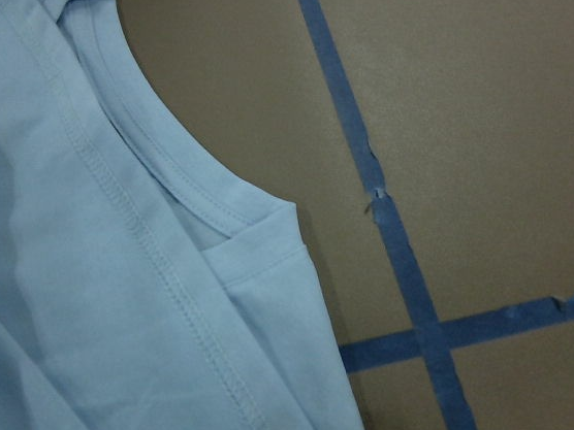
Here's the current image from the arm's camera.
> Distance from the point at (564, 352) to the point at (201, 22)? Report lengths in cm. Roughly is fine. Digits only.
22
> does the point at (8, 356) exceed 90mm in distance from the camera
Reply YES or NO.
YES
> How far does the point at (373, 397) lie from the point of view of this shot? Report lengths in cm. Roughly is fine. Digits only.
17
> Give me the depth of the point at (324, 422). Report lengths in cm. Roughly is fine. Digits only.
17
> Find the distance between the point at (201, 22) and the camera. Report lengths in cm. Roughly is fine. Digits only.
25
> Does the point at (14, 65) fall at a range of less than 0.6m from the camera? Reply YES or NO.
YES
